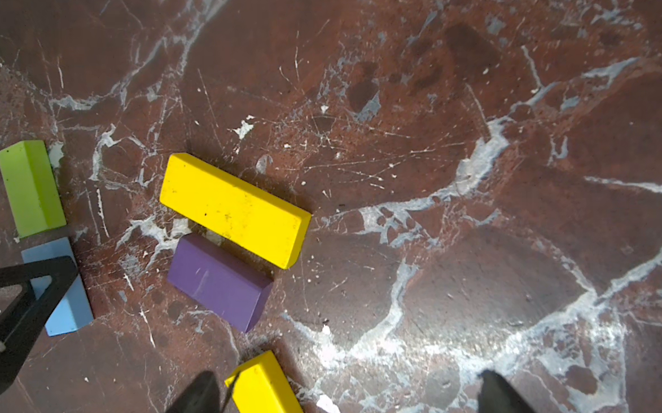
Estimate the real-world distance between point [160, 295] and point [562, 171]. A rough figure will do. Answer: Just about 25 centimetres.
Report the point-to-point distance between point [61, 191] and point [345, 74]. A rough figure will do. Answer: Around 23 centimetres.
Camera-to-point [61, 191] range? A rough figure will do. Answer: Roughly 29 centimetres from the viewpoint.
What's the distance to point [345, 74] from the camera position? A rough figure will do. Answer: 20 centimetres from the camera.
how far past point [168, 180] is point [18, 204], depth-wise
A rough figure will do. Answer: Roughly 5 centimetres.
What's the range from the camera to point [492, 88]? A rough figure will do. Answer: I'd estimate 18 centimetres.
